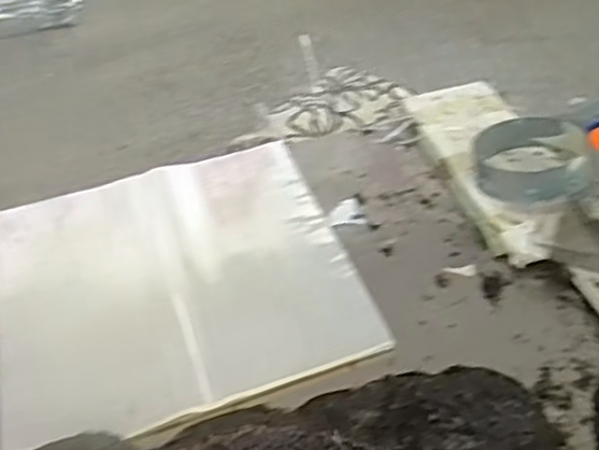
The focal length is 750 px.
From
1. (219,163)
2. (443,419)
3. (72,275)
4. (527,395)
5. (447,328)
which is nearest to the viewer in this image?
(443,419)

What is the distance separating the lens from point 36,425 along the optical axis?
929mm

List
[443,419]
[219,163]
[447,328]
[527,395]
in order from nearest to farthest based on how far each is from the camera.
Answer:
[443,419] < [527,395] < [447,328] < [219,163]

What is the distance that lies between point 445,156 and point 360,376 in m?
0.516

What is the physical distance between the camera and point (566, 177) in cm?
114.7

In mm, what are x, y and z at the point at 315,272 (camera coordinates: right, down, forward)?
(24, 70, 1095)

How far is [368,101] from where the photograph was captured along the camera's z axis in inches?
67.64

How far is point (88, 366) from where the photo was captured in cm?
101.2

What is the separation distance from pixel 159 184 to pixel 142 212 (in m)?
0.091

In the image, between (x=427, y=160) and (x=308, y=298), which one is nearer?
(x=308, y=298)

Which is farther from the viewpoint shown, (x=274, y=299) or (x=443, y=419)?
(x=274, y=299)

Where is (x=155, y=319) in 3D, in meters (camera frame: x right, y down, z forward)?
(-0.207, 0.135, 1.080)

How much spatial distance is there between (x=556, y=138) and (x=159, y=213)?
2.303 feet

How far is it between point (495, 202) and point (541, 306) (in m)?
0.203

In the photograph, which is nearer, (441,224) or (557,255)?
(557,255)

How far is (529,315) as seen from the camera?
3.399 feet

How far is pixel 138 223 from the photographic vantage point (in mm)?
1276

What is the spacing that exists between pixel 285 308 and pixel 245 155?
1.244 feet

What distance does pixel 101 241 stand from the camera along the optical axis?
1.244 m

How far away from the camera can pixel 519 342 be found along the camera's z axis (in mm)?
996

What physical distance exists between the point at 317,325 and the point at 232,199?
33.7 cm

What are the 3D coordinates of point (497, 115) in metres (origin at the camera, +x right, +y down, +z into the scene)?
(0.372, -0.205, 1.393)

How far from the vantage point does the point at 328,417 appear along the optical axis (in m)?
0.880
